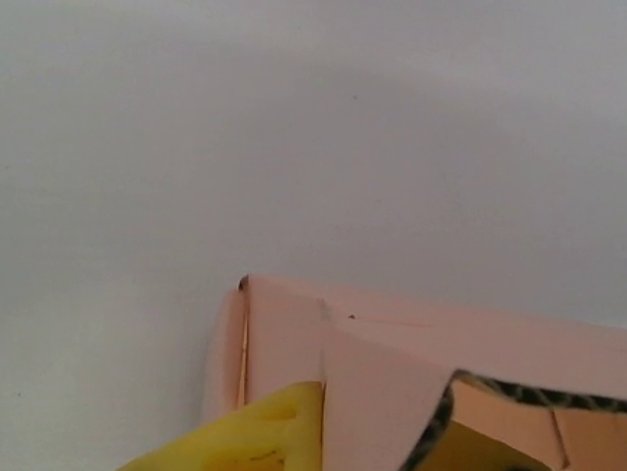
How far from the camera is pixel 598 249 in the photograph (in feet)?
0.91

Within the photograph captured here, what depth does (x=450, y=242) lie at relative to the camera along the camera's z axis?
250mm

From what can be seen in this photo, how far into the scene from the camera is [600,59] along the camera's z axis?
0.32m

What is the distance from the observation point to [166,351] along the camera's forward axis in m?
0.20

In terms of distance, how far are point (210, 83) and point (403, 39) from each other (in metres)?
0.10

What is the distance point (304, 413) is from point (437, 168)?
0.20 metres

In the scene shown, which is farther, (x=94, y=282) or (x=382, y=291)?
(x=382, y=291)

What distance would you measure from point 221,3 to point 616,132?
218mm

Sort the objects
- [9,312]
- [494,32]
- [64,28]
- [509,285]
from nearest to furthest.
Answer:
[9,312] → [64,28] → [509,285] → [494,32]

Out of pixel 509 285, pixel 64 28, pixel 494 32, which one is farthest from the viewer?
pixel 494 32

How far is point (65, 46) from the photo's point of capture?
0.22 m

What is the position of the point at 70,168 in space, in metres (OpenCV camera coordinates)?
(-0.089, -0.025, 0.204)

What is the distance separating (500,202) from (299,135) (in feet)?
0.33

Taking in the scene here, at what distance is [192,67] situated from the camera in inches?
9.11

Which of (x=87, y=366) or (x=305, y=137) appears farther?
(x=305, y=137)

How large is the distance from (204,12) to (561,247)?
19.6cm

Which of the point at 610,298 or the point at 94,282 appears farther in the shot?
the point at 610,298

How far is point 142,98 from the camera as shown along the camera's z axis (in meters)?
0.22

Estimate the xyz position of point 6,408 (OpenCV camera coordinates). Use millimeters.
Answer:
(-96, 54, 178)

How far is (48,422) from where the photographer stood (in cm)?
18.1

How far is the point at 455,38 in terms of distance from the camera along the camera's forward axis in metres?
0.28

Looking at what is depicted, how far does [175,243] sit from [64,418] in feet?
0.22

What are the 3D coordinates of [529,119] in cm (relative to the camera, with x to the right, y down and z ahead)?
(11.0, -5.9, 28.6)
